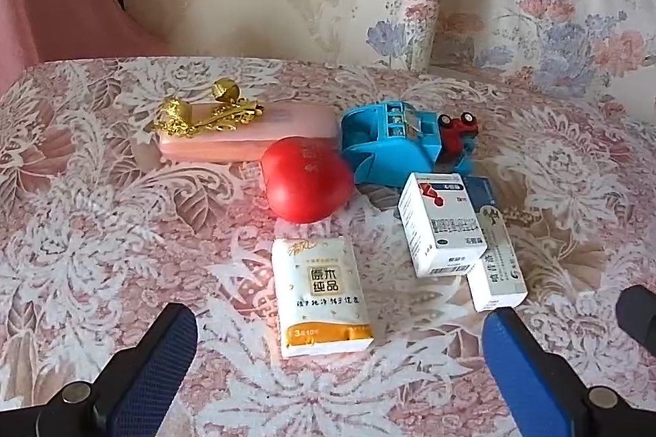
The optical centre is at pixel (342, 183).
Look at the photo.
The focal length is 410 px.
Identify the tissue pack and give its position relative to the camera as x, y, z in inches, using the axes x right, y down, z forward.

(-0.4, 2.3, 9.4)

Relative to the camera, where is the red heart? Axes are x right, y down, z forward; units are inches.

(-0.8, -0.5, 10.7)

